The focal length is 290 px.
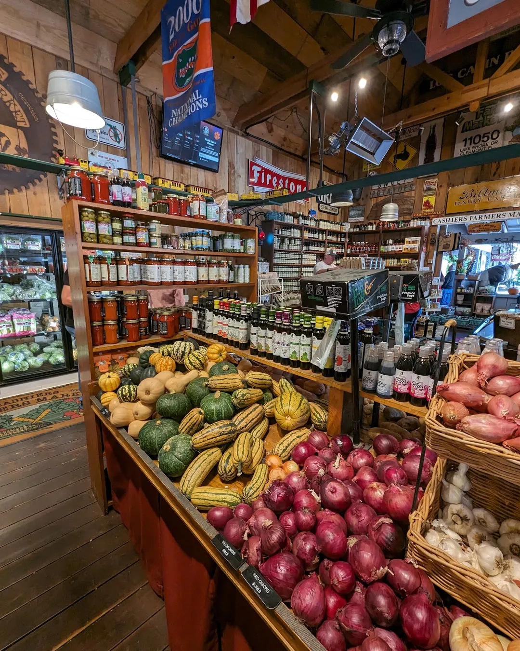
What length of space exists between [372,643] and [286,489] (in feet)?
1.41

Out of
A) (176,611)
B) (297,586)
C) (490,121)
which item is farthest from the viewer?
(490,121)

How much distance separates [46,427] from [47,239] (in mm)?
2337

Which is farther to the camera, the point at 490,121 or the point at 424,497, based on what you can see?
the point at 490,121

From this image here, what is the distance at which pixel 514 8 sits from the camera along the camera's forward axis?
121 cm

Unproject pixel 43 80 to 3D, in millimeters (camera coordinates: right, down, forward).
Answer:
(-2465, -2777, 3289)

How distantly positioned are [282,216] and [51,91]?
4.46 m

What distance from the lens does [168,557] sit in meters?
1.34

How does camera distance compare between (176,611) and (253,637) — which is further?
(176,611)

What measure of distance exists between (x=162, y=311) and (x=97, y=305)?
1.85 ft

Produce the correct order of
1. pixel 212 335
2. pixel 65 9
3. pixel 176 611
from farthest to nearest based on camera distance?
pixel 65 9 → pixel 212 335 → pixel 176 611

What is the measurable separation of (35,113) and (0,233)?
1.41 meters

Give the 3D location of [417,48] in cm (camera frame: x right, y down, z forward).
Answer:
(140, -246, 258)

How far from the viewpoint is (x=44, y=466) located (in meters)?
2.62

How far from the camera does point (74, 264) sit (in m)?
2.10

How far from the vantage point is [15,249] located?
3.56 meters

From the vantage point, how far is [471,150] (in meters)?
5.88

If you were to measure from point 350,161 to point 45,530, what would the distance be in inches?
373

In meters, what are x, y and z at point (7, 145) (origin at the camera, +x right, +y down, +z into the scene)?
(-2.75, -1.96, 3.16)

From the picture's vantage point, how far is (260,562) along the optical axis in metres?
0.88

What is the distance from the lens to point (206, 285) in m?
2.77

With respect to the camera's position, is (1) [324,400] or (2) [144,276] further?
(2) [144,276]

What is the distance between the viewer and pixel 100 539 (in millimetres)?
1953
